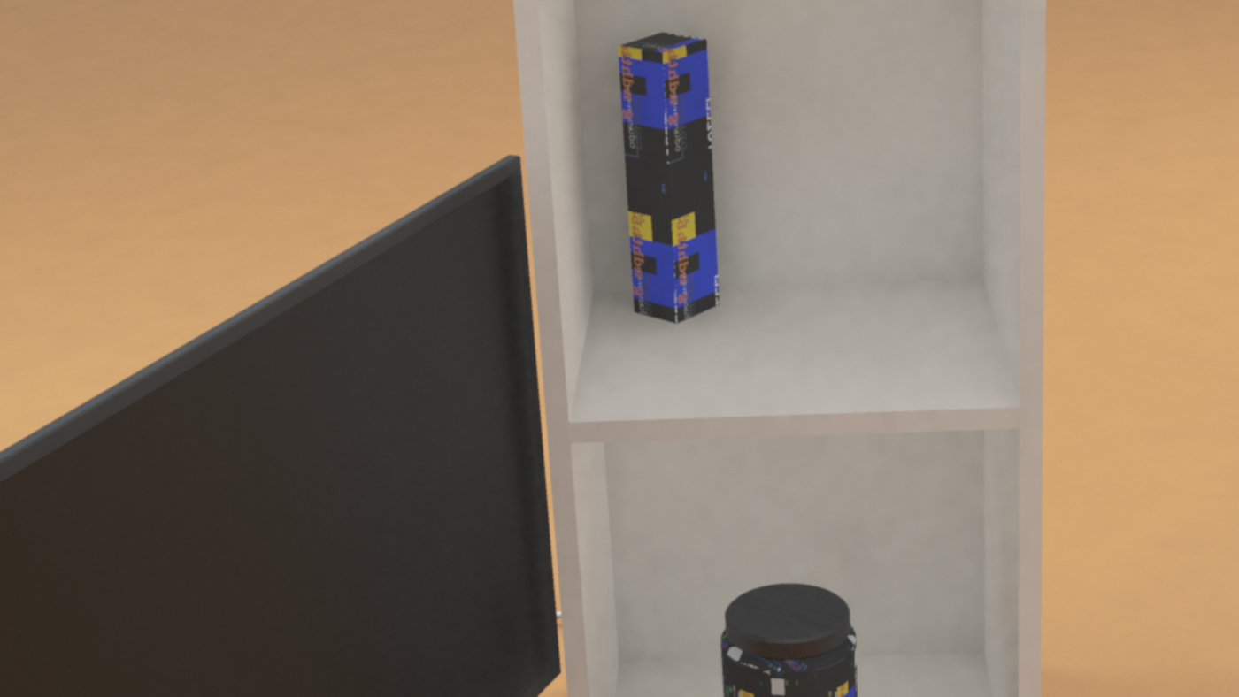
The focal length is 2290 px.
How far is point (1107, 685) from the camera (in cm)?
164.3
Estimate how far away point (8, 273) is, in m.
2.663
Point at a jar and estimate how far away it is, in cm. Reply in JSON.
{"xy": [788, 644], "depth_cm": 143.9}
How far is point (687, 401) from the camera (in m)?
1.394
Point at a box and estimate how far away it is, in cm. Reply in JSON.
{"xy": [669, 175], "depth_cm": 148.0}
